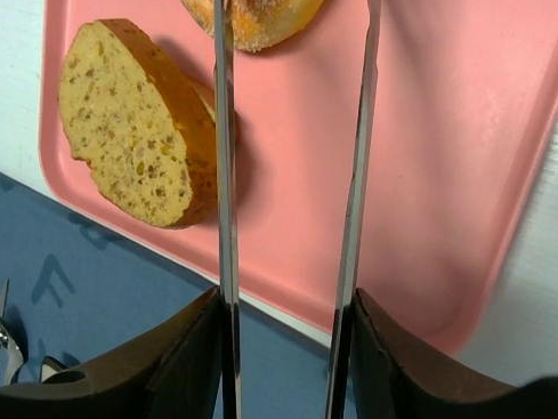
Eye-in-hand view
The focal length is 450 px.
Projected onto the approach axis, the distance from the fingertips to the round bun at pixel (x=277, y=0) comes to 116 mm.
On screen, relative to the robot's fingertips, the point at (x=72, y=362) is lower.
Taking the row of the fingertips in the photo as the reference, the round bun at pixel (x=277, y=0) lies above it.
